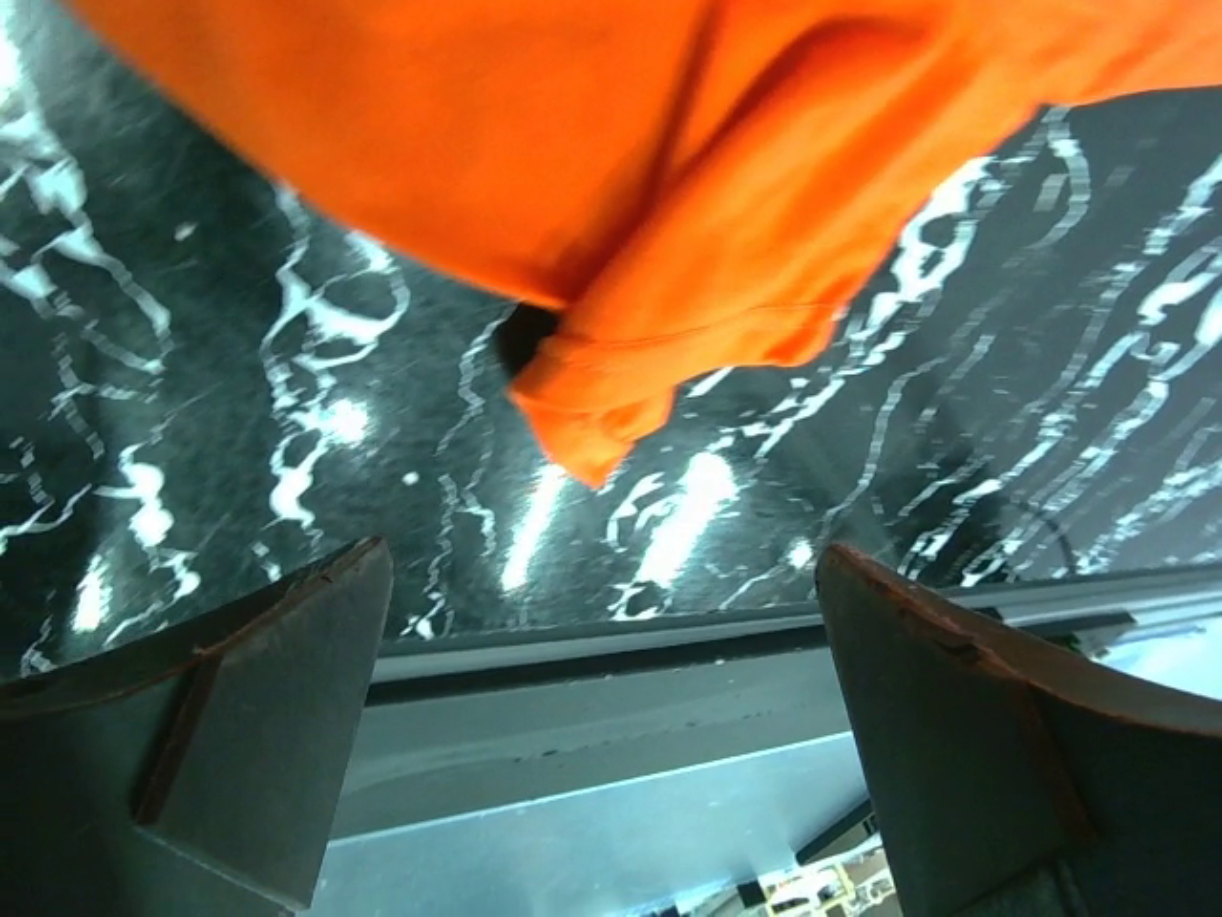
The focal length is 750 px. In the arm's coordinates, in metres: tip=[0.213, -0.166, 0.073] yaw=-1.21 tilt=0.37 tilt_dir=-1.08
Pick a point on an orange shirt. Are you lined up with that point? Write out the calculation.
Orange shirt: pixel (684, 176)
Going straight down, the gripper lands at: (535, 406)
Offset right in the picture ≈ 0.037 m
Offset up in the picture ≈ 0.050 m
Picture right, in the arm's axes = (cos(yaw), sin(yaw)) = (cos(-1.21), sin(-1.21)) = (0.353, -0.936)
Picture up, in the arm's axes = (-sin(yaw), cos(yaw)) = (0.936, 0.353)
Move = offset right × picture right + offset up × picture up = 0.037 × (0.353, -0.936) + 0.050 × (0.936, 0.353) = (0.060, -0.017) m
Target = tip + move = (0.213, -0.166) + (0.060, -0.017) = (0.273, -0.183) m
Length of the move = √(0.060² + (-0.017)²) = 0.062 m
Lined up (within 0.02 m)? 0.062 ≥ 0.02, so no
